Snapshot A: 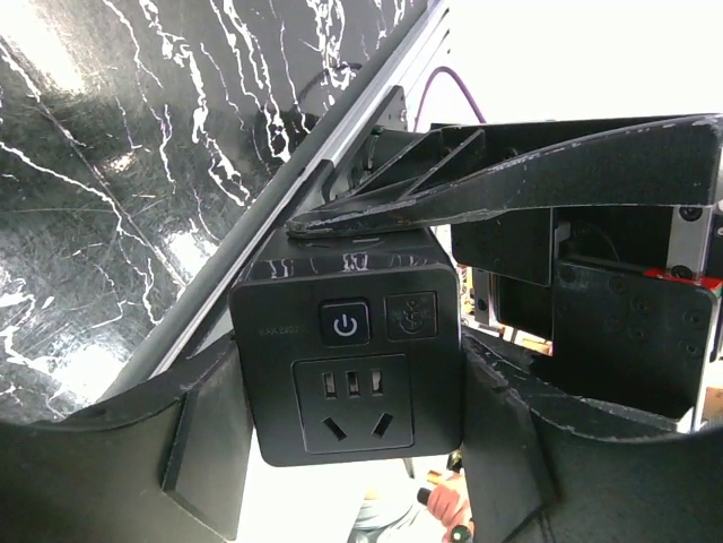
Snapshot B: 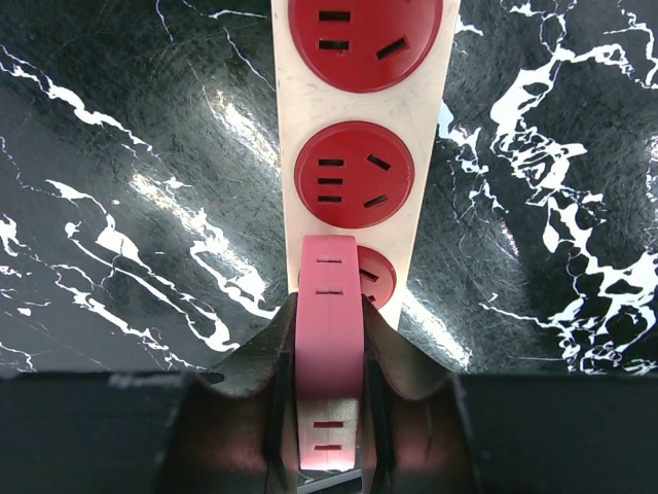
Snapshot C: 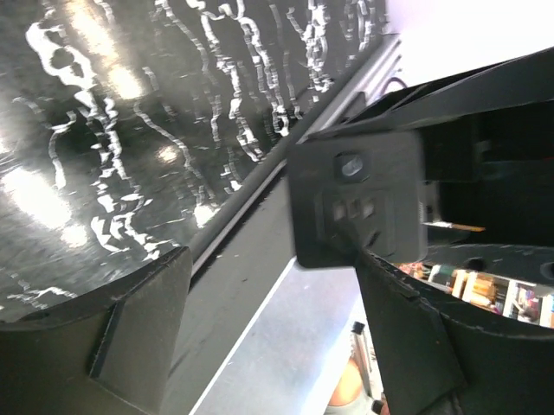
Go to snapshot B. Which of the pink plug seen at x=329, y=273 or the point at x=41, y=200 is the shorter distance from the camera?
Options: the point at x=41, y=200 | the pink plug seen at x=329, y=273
the pink plug seen at x=329, y=273
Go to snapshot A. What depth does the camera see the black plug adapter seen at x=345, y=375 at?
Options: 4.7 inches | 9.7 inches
4.7 inches
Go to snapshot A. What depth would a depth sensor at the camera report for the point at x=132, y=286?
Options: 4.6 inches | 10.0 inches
10.0 inches
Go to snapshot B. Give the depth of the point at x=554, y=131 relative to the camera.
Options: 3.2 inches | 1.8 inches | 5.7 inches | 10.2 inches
5.7 inches
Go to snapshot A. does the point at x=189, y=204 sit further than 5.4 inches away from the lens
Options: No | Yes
Yes
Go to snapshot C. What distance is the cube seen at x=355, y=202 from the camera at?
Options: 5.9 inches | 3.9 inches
5.9 inches
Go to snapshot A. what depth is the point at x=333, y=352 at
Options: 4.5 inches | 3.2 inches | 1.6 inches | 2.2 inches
4.5 inches
